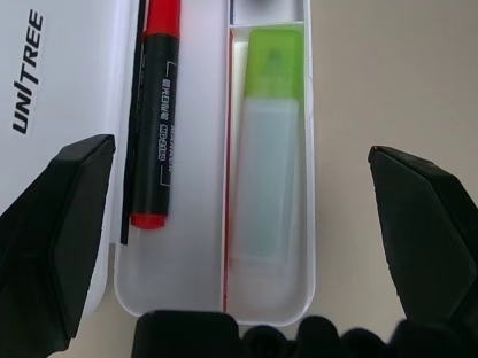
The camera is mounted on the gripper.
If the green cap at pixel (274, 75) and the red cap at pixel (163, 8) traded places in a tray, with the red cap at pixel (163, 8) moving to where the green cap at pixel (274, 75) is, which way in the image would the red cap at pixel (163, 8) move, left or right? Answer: Right.
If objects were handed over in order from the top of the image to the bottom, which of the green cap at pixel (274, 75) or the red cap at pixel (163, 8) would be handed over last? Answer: The green cap.
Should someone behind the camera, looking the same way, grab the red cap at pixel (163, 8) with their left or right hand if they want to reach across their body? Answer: Right.
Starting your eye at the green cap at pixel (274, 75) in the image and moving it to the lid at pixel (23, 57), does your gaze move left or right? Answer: Left.
